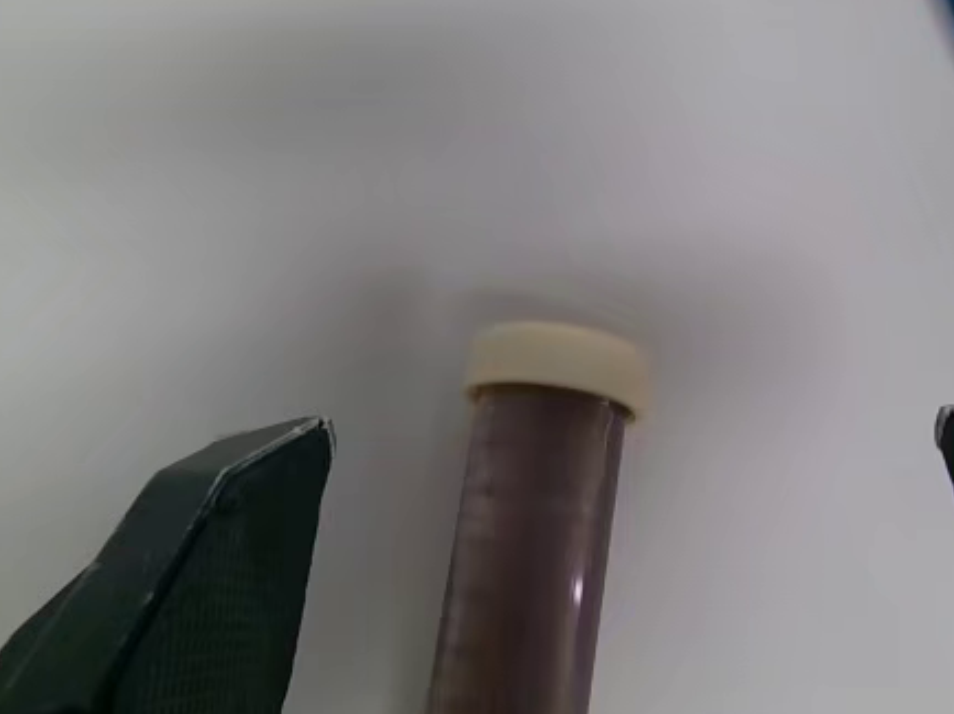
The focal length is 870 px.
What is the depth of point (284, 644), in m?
0.084
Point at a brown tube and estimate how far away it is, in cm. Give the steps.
Location: (508, 695)
Edges: (441, 637), (591, 658)
Size in pixels = √((591 − 441)² + (658 − 637)²) = 151 px
Actual size ≈ 2.5 cm
Depth = focal length × actual size ÷ size in pixels = 870 × 2.5 ÷ 151 = 14.4 cm
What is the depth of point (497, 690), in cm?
14.0
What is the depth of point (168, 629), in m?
0.063
